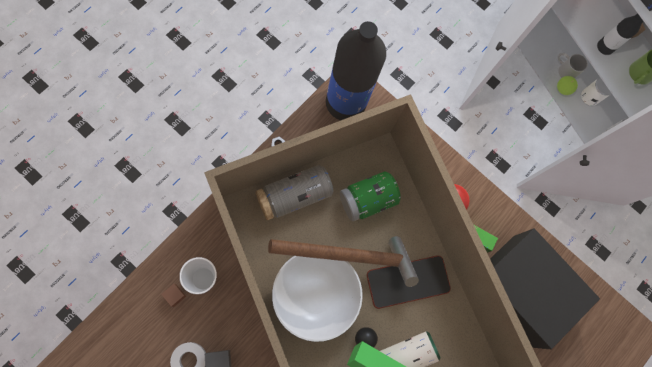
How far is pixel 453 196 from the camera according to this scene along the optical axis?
1.025m

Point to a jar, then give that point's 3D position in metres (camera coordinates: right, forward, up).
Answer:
[370, 196], at (0.086, 1.112, -0.024)

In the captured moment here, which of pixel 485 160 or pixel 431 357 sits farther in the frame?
pixel 485 160

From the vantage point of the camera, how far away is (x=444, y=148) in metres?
1.227

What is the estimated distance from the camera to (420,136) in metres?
1.063

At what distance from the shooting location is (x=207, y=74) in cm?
210.6

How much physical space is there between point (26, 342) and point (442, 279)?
4.615ft

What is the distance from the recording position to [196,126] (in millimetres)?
2057

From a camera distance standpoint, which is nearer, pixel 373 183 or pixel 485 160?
pixel 373 183

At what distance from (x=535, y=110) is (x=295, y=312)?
146.5 cm

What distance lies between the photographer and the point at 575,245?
2068 mm

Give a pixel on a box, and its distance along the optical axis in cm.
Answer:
[541, 288], 107.1 cm

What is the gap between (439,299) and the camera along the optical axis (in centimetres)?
114.7

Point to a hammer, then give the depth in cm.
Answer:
[351,255], 106.3 cm

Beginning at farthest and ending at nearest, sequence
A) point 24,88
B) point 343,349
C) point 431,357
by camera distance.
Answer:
1. point 24,88
2. point 343,349
3. point 431,357

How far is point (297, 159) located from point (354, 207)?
0.143 meters

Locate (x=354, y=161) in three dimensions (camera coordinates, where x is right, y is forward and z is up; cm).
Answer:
(5.8, 120.0, 4.6)

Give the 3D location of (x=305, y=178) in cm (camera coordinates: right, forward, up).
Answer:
(-3.9, 111.6, 0.9)

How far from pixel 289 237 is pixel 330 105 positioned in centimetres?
28.3

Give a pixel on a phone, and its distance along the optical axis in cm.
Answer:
(394,287), 113.7 cm

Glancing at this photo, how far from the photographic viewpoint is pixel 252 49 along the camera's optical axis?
2.145m
